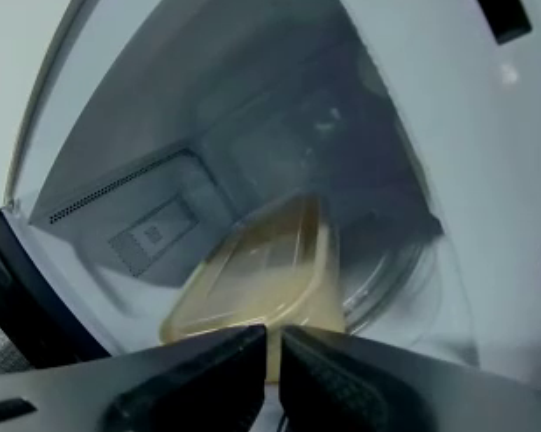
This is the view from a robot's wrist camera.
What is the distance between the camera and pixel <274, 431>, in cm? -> ~16cm
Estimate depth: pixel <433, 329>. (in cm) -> ~12cm
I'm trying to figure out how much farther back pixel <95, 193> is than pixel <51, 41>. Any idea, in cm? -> ~17cm
